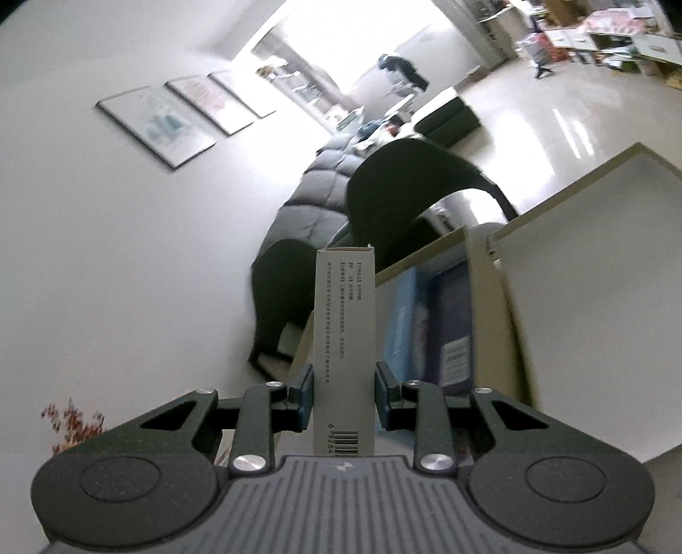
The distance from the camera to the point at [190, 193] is 1.41 metres.
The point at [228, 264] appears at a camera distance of 1.39 metres.
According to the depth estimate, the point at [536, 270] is 0.30 metres from the camera.
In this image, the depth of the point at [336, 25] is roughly 3.12 metres.
